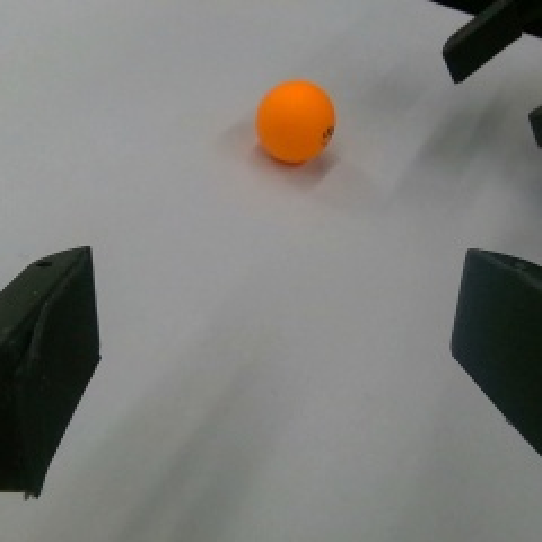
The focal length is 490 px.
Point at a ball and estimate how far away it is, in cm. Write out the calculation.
Position in the image: (296, 120)
Opposite edges: (295, 80), (295, 163)
Size in the image = 163 - 80 = 83 px
True size ≈ 4.1 cm
Distance = focal length · true size / size in the image = 490 · 4.1 / 83 = 24.2 cm
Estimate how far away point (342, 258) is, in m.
0.225
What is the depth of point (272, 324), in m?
0.198
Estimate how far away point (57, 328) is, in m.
0.081
